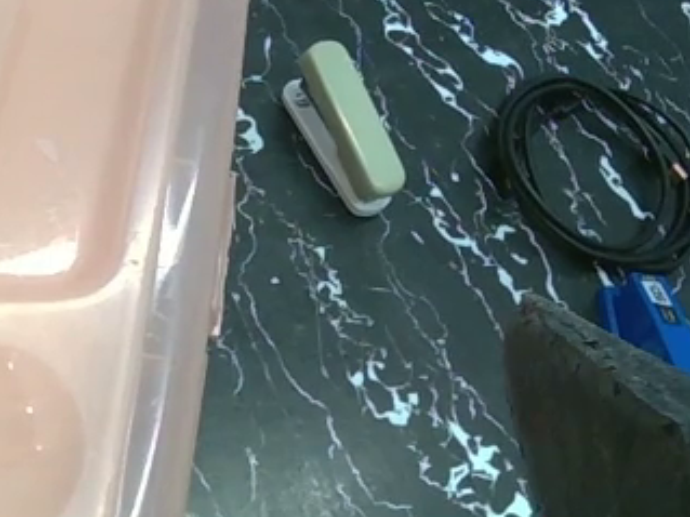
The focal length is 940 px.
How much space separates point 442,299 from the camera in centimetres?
58.6

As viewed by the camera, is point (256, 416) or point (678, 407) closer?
point (678, 407)

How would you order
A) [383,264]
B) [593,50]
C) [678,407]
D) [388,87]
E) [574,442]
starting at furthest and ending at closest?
[593,50] > [388,87] > [383,264] > [574,442] > [678,407]

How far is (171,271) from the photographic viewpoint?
30.9 cm

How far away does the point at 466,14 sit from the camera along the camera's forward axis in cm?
71.5

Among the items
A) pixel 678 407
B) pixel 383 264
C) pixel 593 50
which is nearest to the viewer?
pixel 678 407

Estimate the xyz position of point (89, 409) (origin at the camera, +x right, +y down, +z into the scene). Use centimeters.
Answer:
(-7.7, 4.5, 27.7)

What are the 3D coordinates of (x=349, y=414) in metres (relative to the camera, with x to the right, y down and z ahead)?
(0.001, 0.086, 0.529)

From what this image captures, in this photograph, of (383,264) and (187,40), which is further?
(383,264)

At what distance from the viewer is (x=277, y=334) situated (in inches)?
21.14

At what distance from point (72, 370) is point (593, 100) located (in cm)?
52.1

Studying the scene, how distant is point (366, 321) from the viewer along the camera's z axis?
0.560m

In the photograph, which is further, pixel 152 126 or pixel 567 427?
pixel 152 126

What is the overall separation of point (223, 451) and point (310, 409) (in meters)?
0.055

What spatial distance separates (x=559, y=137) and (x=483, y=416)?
23.0cm

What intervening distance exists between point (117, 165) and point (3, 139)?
0.040 meters

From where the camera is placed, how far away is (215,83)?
1.157 feet

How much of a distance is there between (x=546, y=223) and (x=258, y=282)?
20.3cm

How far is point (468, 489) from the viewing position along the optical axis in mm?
532

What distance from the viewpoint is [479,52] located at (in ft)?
2.298

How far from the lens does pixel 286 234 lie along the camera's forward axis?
57.1 centimetres

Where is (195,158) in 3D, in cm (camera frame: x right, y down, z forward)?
(-5.4, -3.6, 33.2)

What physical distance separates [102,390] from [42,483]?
0.107ft
